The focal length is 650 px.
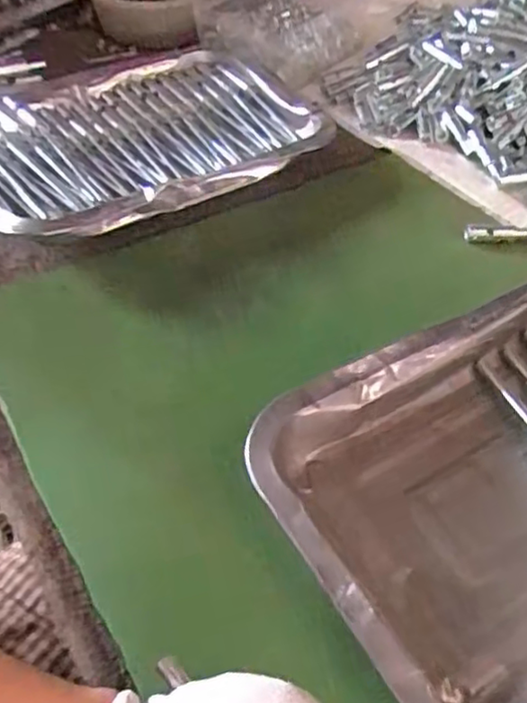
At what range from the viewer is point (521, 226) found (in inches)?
17.98

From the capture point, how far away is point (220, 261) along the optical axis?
448 millimetres

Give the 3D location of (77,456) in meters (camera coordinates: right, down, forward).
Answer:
(-0.093, 0.055, 0.357)

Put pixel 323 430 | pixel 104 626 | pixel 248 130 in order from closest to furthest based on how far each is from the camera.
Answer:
pixel 104 626 < pixel 323 430 < pixel 248 130

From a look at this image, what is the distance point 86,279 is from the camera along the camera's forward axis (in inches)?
17.45

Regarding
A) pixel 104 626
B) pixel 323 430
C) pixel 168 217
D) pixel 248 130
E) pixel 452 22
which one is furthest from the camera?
pixel 452 22

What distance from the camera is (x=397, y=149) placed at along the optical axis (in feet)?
1.741

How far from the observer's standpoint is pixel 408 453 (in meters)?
0.342

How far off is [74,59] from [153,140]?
17.7 centimetres

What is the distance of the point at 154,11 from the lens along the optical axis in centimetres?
61.4

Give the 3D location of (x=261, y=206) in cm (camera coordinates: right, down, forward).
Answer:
(0.2, -10.5, 48.0)

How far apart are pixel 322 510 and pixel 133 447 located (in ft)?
0.359

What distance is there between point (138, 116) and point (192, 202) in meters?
0.112

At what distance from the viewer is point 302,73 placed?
591mm

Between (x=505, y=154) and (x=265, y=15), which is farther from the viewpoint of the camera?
(x=265, y=15)

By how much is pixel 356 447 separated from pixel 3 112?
0.363m

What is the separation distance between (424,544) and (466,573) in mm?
24

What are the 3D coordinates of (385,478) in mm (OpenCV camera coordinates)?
(64, 66, 329)

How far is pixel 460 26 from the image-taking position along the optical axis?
1.987ft

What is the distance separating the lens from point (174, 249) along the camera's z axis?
457 mm

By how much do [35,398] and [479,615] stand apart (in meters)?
0.260

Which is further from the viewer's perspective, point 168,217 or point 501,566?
point 168,217

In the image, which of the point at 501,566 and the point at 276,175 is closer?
the point at 501,566
